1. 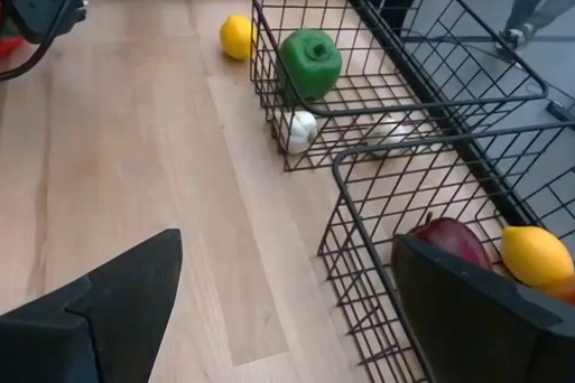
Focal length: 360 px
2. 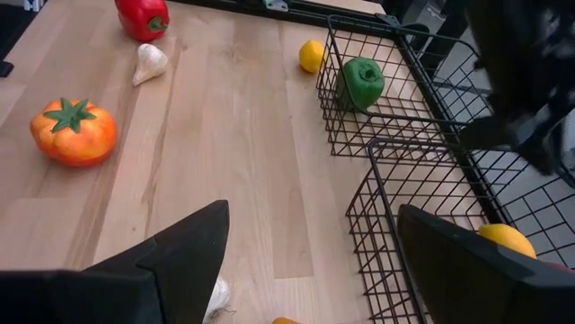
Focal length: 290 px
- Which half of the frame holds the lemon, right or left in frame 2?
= right
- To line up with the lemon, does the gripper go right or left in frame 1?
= right
